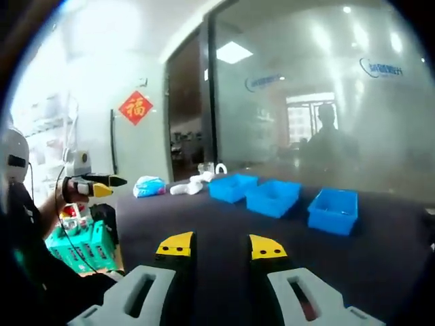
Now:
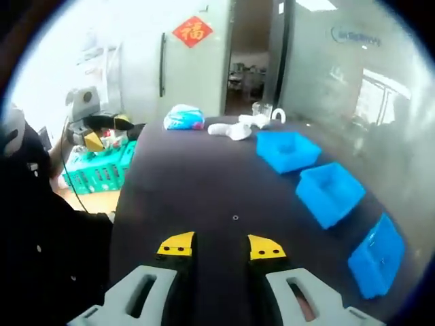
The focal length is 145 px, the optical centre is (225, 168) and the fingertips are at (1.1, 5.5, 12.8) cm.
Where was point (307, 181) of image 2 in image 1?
[253, 197]
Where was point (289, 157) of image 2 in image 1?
[235, 188]
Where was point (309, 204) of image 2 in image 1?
[260, 209]
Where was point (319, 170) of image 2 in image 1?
[261, 187]
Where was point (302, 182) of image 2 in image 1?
[249, 198]
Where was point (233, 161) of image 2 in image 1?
[196, 206]
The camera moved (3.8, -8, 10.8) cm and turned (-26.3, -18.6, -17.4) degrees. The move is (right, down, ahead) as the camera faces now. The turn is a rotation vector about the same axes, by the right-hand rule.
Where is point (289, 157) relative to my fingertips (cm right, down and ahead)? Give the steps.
Match in image 1: (235, 188)
Lens distortion: too large to triangulate
Estimated depth ≈ 30.1 cm
Right of the camera ≈ 14.5 cm
Down from the camera ≈ -2.4 cm
Offset = (right, down, depth) - fingertips = (14.5, -2.4, 30.1) - (1.1, 5.5, 12.8) = (13.4, -7.9, 17.3) cm
Would the fingertips close on that exact spot? no
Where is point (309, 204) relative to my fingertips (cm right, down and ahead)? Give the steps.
Match in image 1: (260, 209)
Lens distortion: large, but it has little effect on this depth
With the camera's turn undone = (260, 209) rotated by (26.3, 18.6, 17.4) degrees = (308, 160)
Shift in y = 160 - 204 = -44 px
Pixels from centre = 160 - 168 = -8 px
Depth = (focal length × move down - pixels from centre × move ahead) / shift = (145 × (-8) - (-8) × 10.8) / (-44) = (-1160 - (-86.4)) / (-44) = -1073.6 / (-44) = 24.4 cm
Right of the camera ≈ 16.7 cm
Down from the camera ≈ 7.1 cm
Offset = (right, down, depth) - fingertips = (16.7, 7.1, 24.4) - (1.1, 5.5, 12.8) = (15.6, 1.6, 11.6) cm
Would the fingertips close on that exact spot? no
